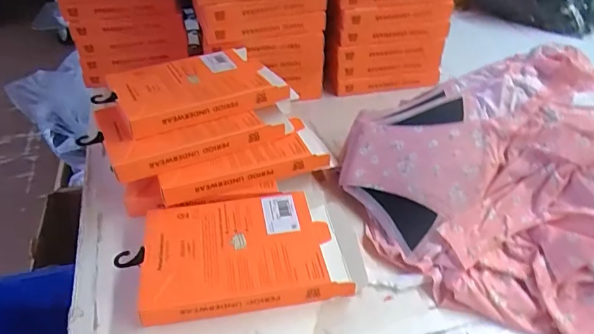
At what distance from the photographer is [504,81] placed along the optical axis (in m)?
0.519

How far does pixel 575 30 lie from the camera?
921 mm

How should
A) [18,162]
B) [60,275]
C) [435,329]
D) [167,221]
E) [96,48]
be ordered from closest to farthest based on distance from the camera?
[435,329], [167,221], [96,48], [60,275], [18,162]

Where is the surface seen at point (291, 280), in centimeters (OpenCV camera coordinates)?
(-0.5, 10.2, 41.8)

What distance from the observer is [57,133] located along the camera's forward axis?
113.9cm

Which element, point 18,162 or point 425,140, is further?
point 18,162

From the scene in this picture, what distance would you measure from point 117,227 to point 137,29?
1.290 feet

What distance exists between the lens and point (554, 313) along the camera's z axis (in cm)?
40.1

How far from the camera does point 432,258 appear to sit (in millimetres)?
452

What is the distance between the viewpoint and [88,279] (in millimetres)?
453

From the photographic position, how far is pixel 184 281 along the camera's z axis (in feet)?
1.374

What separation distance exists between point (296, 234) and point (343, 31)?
35.0cm

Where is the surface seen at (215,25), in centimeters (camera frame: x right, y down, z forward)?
(-10.9, -18.8, 62.1)

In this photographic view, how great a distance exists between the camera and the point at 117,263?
44.3 centimetres

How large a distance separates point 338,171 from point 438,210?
0.459 feet

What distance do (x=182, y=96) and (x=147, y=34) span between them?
0.972ft

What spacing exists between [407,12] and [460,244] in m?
0.391

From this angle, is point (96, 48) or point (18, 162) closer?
point (96, 48)

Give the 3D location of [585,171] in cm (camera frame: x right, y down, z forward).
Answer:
(27.4, 0.5, 44.3)

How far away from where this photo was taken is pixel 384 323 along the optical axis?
0.418 meters

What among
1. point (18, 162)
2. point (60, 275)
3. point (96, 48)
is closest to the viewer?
point (96, 48)

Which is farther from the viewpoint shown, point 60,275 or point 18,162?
point 18,162

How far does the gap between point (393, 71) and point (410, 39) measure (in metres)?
0.054
